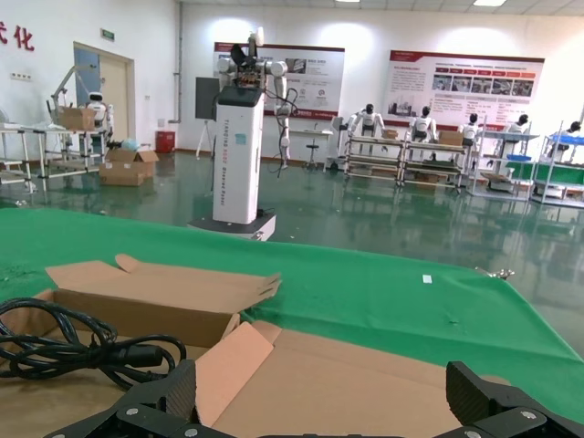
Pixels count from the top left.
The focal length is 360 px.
Range to the lid located at (366, 383)?
a: 0.21 m
b: 0.38 m
c: 1.25 m
d: 0.69 m
b
Given 2.2 m, is the surface at (117, 181) nearer the camera than that?
a: No
b: Yes
a
Not the pixel distance, the real one: how far is the surface at (359, 57) from the lid located at (366, 383)?
a: 6.90 m
b: 4.58 m
a
which one is more distant the surface at (142, 257) or the surface at (359, 57)
a: the surface at (359, 57)
b: the surface at (142, 257)
a
